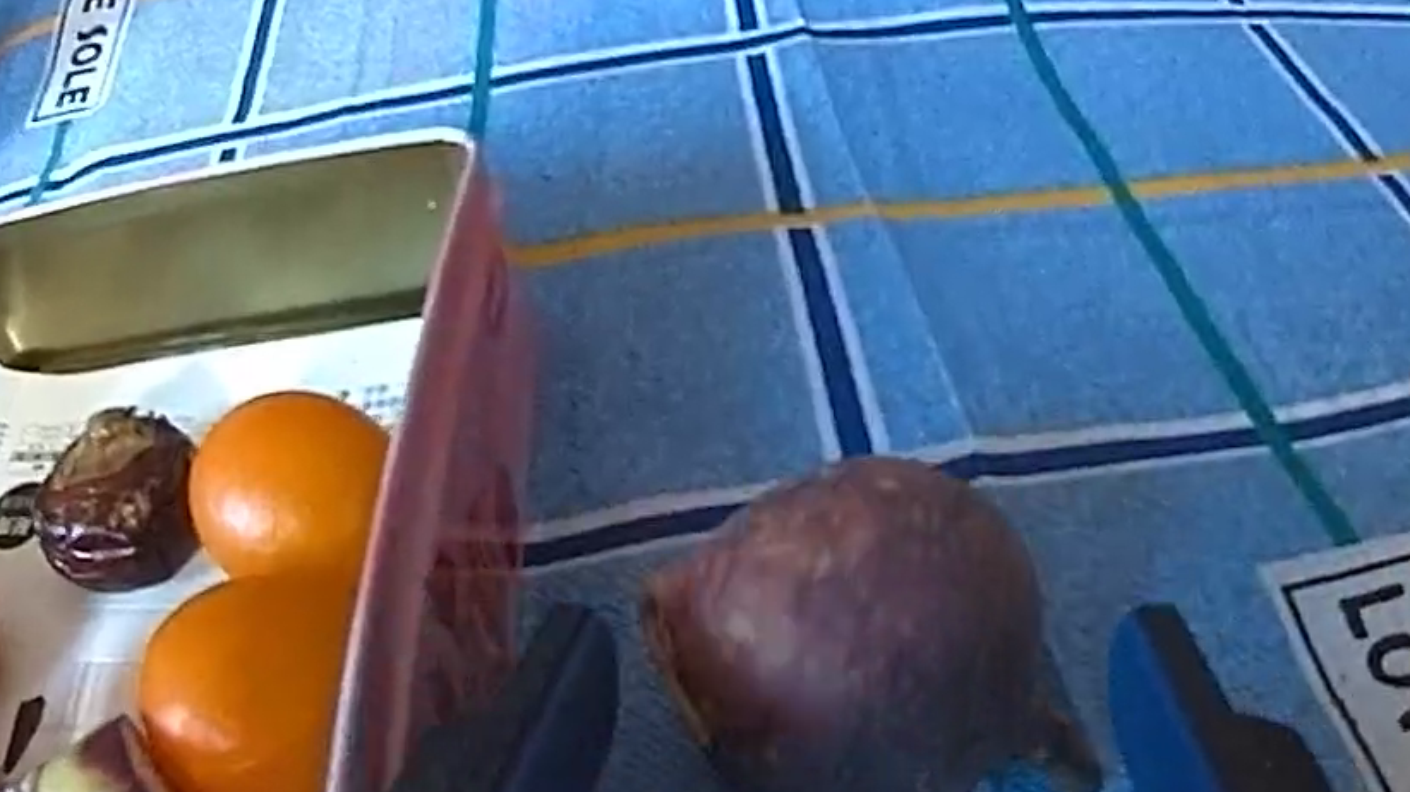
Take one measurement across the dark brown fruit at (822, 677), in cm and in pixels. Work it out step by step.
True size ≈ 4.5 cm
Edge pixels: (690, 722), (1038, 605)
Size in pixels = √((1038 − 690)² + (722 − 605)²) = 367 px
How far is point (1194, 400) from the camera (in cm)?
19.1
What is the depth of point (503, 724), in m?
0.086
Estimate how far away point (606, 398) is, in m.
0.194
